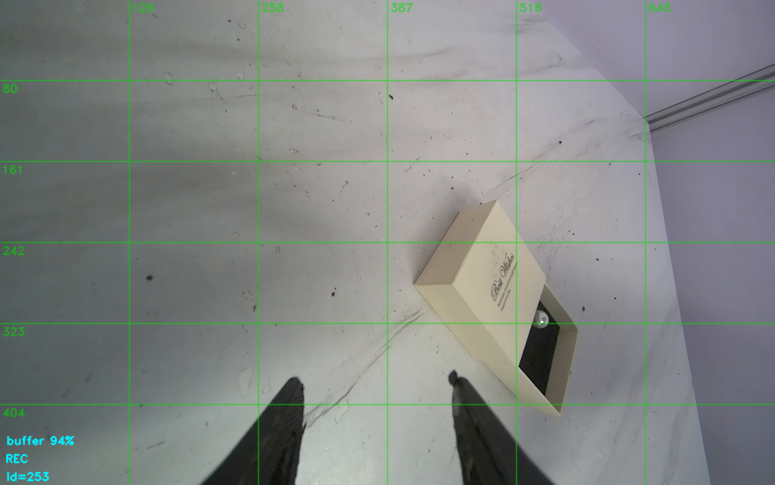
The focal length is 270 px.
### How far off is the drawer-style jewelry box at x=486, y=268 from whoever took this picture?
18.3 cm

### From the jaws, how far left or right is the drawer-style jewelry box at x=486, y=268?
7.0 cm to the right

